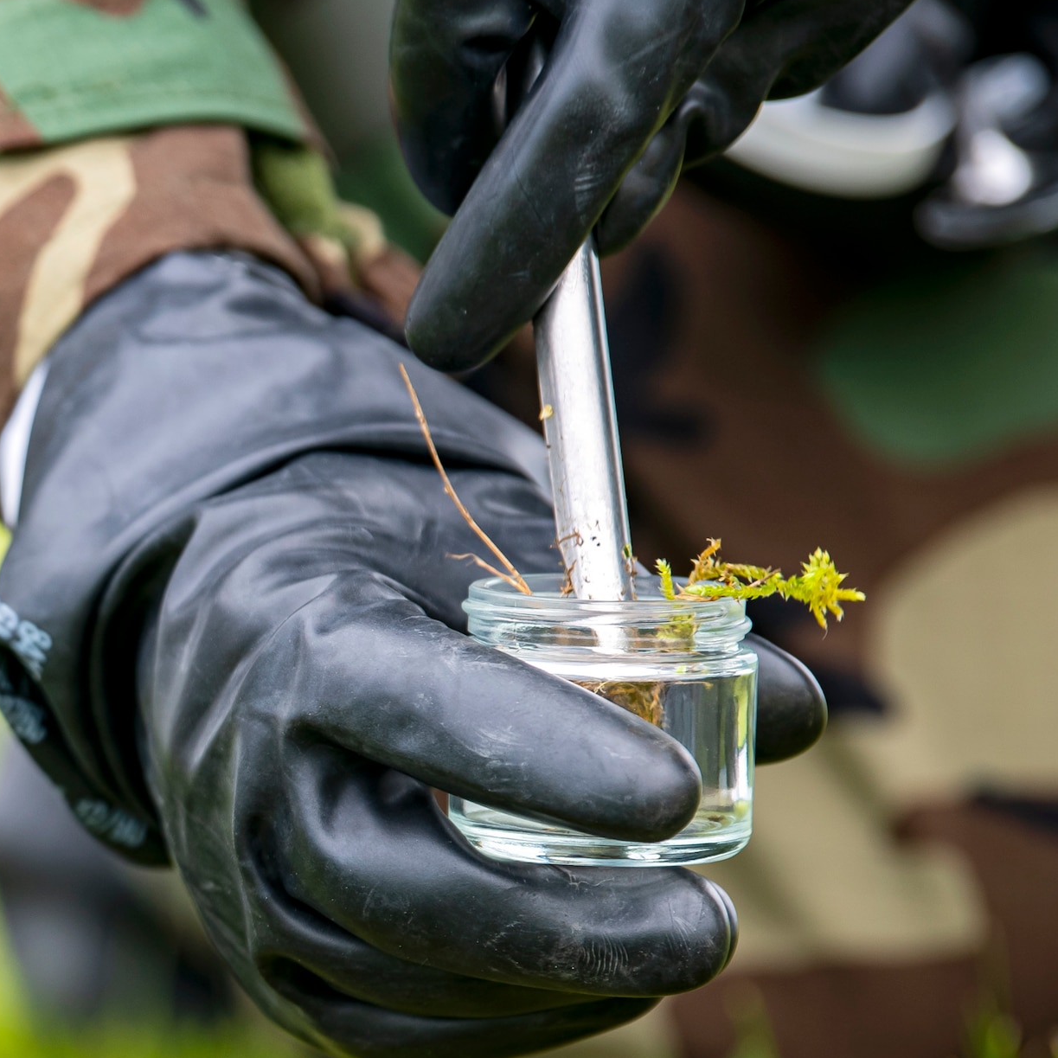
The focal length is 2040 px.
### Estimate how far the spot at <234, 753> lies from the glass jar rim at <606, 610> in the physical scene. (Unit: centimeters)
about 7.9 cm

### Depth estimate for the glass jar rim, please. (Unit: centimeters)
about 38.8 cm

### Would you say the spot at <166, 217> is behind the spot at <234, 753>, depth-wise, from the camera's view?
yes

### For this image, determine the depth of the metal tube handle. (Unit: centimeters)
about 40.8 cm

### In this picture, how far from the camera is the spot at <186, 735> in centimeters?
about 42.0 cm

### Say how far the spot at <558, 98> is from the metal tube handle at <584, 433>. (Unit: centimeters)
about 6.6 cm

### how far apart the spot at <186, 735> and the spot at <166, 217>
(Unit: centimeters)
about 12.9 cm

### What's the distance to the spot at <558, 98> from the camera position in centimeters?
about 39.3 cm

